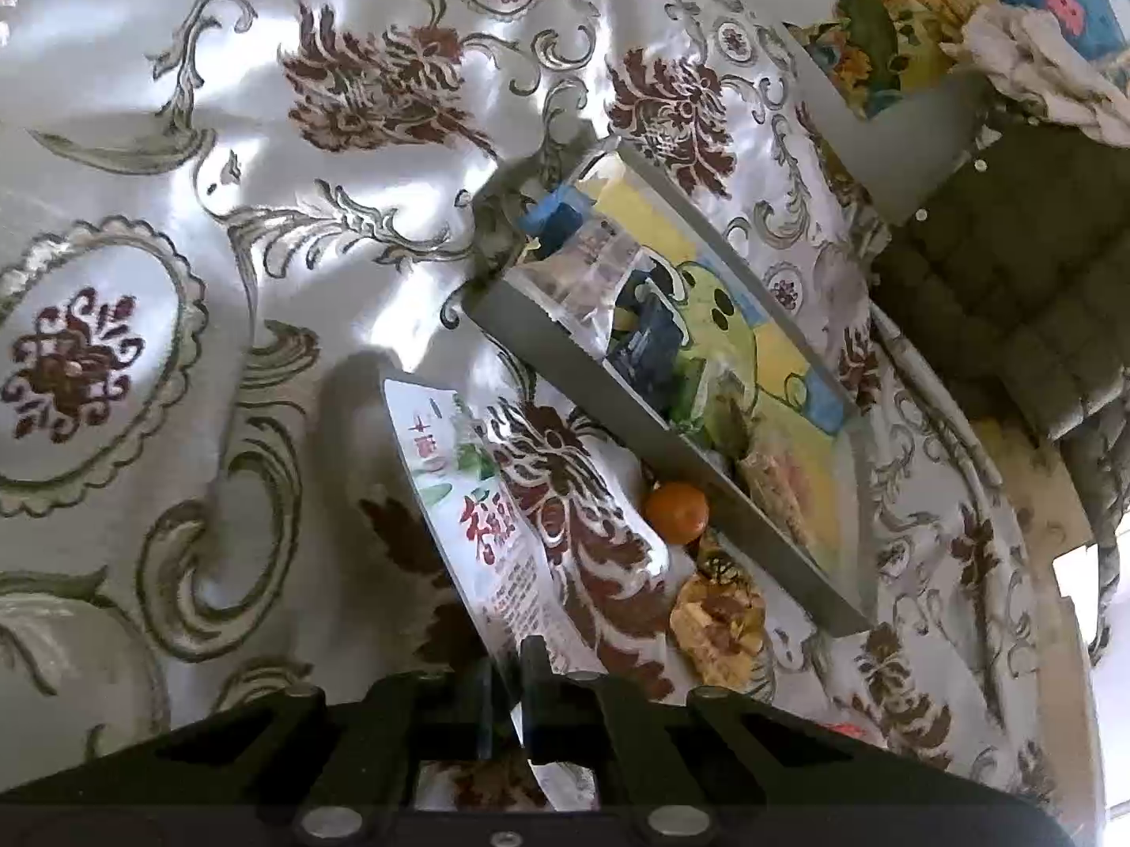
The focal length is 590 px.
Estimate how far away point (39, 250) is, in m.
0.096
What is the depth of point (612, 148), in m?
0.393
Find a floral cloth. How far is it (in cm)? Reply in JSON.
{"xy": [168, 211], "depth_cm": 12.6}
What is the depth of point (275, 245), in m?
0.189
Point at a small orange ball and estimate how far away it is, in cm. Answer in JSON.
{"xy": [678, 511], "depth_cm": 30.2}
